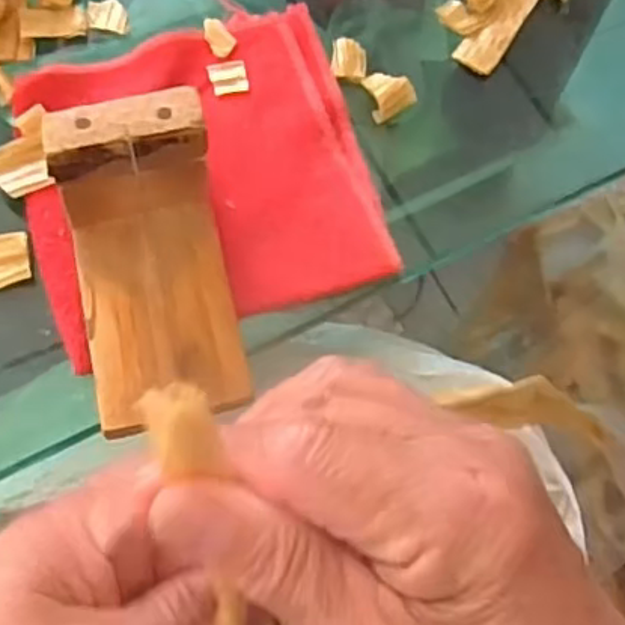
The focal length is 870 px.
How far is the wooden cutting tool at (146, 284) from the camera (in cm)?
33.8
